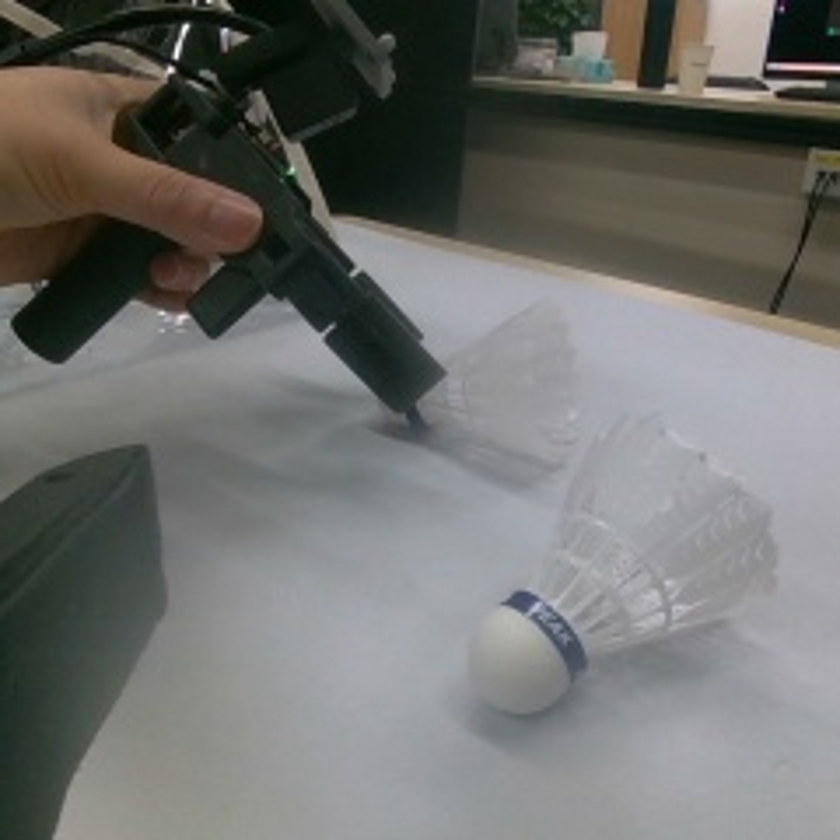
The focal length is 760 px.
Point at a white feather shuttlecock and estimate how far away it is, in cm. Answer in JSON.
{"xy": [498, 411], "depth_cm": 28.6}
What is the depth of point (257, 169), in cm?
24.2
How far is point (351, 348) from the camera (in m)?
0.262
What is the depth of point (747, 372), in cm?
38.6
